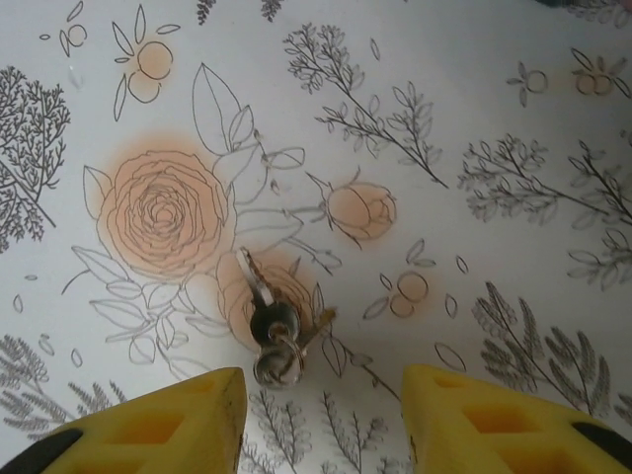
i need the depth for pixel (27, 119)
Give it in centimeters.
11.4 centimeters.
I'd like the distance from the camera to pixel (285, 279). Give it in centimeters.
11.2 centimeters.
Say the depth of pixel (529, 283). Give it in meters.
0.107 meters.
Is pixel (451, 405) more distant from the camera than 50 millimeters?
Yes.
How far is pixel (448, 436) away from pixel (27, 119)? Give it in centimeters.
13.8 centimeters.
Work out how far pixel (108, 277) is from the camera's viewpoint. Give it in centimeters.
11.6 centimeters.
